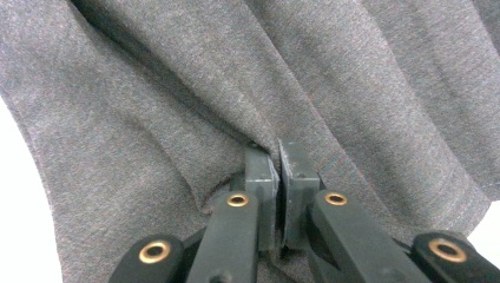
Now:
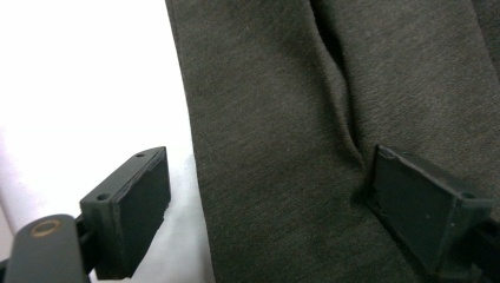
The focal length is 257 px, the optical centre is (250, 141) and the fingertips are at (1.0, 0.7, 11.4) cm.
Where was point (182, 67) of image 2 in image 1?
[40, 166]
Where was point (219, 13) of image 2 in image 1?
[62, 102]
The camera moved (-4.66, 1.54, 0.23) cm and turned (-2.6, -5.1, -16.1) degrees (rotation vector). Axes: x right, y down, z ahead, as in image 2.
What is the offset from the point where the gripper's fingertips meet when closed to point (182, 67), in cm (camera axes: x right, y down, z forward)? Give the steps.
In image 1: (40, 166)
Lens distortion: small
Without the rotation = (40, 166) rotated by (2.6, 5.1, 16.1) degrees = (78, 101)
Parallax in x = 78 - 182 = -104 px
Pixels from centre = 78 - 250 = -172 px
Depth = (focal length * move right - pixels from centre * move ahead) / parallax = (257 * (-4.66) - (-172) * 0.23) / (-104) = (-1197.62 - (-39.56)) / (-104) = -1158.06 / (-104) = 11.1 cm
Right of the camera = (x - centre x) * depth / focal length = (182 - 250) * 11.1 / 257 = -2.9 cm
Down from the camera = (y - centre y) * depth / focal length = (67 - 141) * 11.1 / 257 = -3.2 cm
From the fingertips = (right, down, depth) - fingertips = (-2.9, -3.2, 11.1) - (1.0, 0.7, 11.4) = (-3.9, -3.9, -0.3) cm
Is that point where the fingertips would close? no
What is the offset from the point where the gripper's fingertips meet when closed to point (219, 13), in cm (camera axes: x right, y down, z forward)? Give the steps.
In image 1: (62, 102)
Lens distortion: small
Without the rotation = (62, 102) rotated by (2.6, 5.1, 16.1) degrees = (111, 47)
Parallax in x = 111 - 219 = -108 px
Pixels from centre = 111 - 250 = -139 px
Depth = (focal length * move right - pixels from centre * move ahead) / parallax = (257 * (-4.66) - (-139) * 0.23) / (-108) = (-1197.62 - (-31.97)) / (-108) = -1165.65 / (-108) = 10.8 cm
Right of the camera = (x - centre x) * depth / focal length = (219 - 250) * 10.8 / 257 = -1.3 cm
Down from the camera = (y - centre y) * depth / focal length = (13 - 141) * 10.8 / 257 = -5.4 cm
From the fingertips = (right, down, depth) - fingertips = (-1.3, -5.4, 10.8) - (1.0, 0.7, 11.4) = (-2.3, -6.1, -0.6) cm
Is that point where the fingertips would close? no
